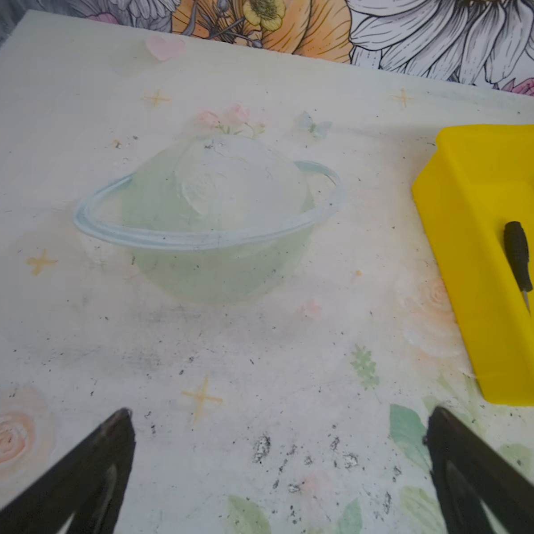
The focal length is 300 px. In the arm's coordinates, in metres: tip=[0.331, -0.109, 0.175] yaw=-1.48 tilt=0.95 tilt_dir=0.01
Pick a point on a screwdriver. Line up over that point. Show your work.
Screwdriver: pixel (518, 256)
Where the gripper would land: (258, 428)
Gap right in the picture ≈ 0.263 m
Gap up in the picture ≈ 0.144 m
Picture right, in the arm's axes = (cos(yaw), sin(yaw)) = (cos(-1.48), sin(-1.48)) = (0.091, -0.996)
Picture up, in the arm's axes = (-sin(yaw), cos(yaw)) = (0.996, 0.091)
Move = gap right * picture right + gap up * picture up = 0.263 * (0.091, -0.996) + 0.144 * (0.996, 0.091) = (0.167, -0.249) m
New position = tip + move = (0.331, -0.109) + (0.167, -0.249) = (0.498, -0.358) m
Distance to move = sqrt(0.167^2 + (-0.249)^2) = 0.300 m
Lined up to begin with (within 0.02 m)? 0.300 >= 0.02, so no
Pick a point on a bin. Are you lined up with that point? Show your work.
Bin: pixel (467, 286)
Where the gripper would land: (258, 428)
Gap right in the picture ≈ 0.183 m
Gap up in the picture ≈ 0.104 m
Picture right, in the arm's axes = (cos(yaw), sin(yaw)) = (cos(-1.48), sin(-1.48)) = (0.091, -0.996)
Picture up, in the arm's axes = (-sin(yaw), cos(yaw)) = (0.996, 0.091)
Move = gap right * picture right + gap up * picture up = 0.183 * (0.091, -0.996) + 0.104 * (0.996, 0.091) = (0.120, -0.173) m
New position = tip + move = (0.331, -0.109) + (0.120, -0.173) = (0.451, -0.282) m
Distance to move = sqrt(0.120^2 + (-0.173)^2) = 0.211 m
Lined up (within 0.02 m)? 0.211 >= 0.02, so no
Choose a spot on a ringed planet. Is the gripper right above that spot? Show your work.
Ringed planet: pixel (208, 217)
Where the gripper would land: (258, 428)
Gap right in the picture ≈ -0.058 m
Gap up in the picture ≈ 0.181 m
Picture right, in the arm's axes = (cos(yaw), sin(yaw)) = (cos(-1.48), sin(-1.48)) = (0.091, -0.996)
Picture up, in the arm's axes = (-sin(yaw), cos(yaw)) = (0.996, 0.091)
Move = gap right * picture right + gap up * picture up = -0.058 * (0.091, -0.996) + 0.181 * (0.996, 0.091) = (0.175, 0.074) m
New position = tip + move = (0.331, -0.109) + (0.175, 0.074) = (0.506, -0.035) m
Distance to move = sqrt(0.175^2 + 0.074^2) = 0.190 m
Lined up (within 0.02 m)? 0.190 >= 0.02, so no
